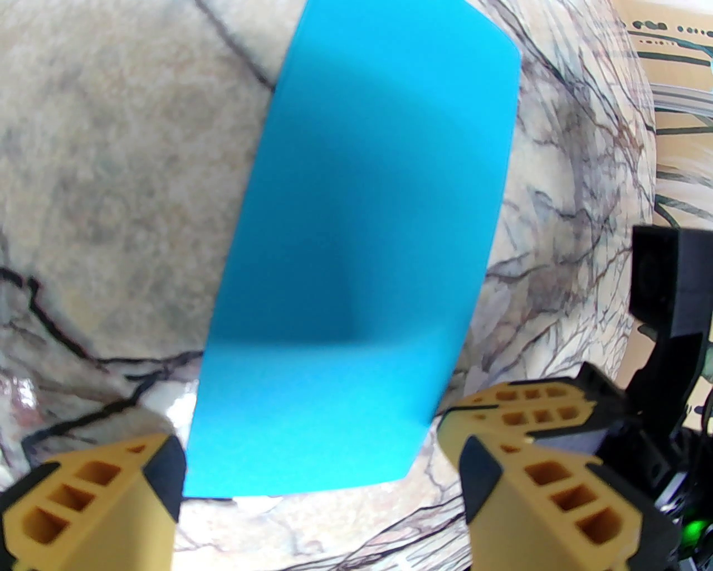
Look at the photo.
Prompt: How far does point (495, 397) lie from the point of view of this shot?
Response: 13.6 cm, roughly.

Prompt: Which is nearest the camera out of point (448, 393) and point (601, 116)?
Response: That's point (448, 393).

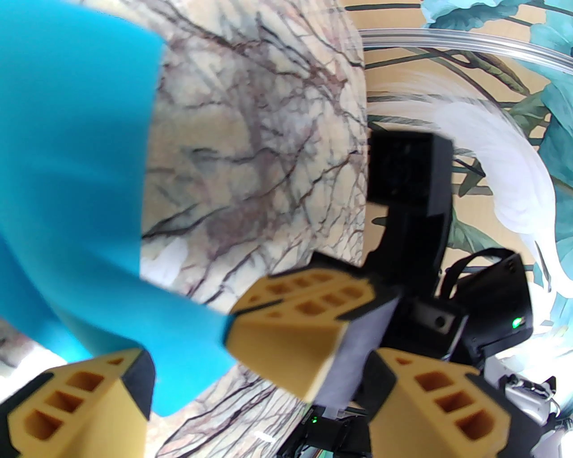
Prompt: How far does point (106, 201) lie from the point of view of this shot?
Response: 11.6 cm, roughly.

Prompt: Which is nearest the camera out of point (499, 328) and point (337, 366)?
Response: That's point (337, 366).

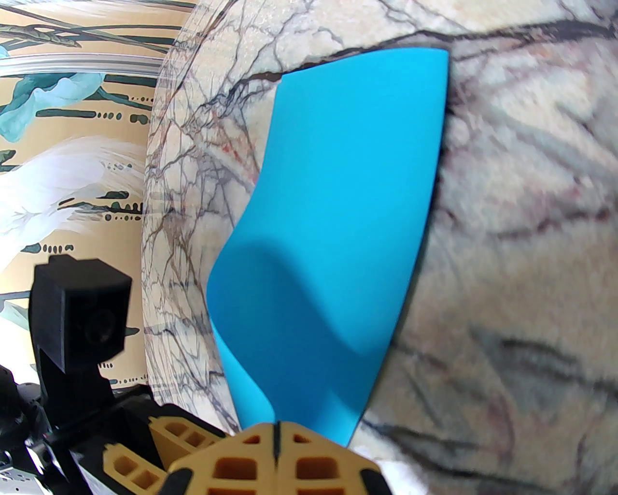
Prompt: How far does point (326, 165) lie from the point of view of this shot?
Response: 10.4 cm, roughly.

Prompt: Which is nearest the camera out of point (295, 281) and point (358, 286)?
Response: That's point (358, 286).

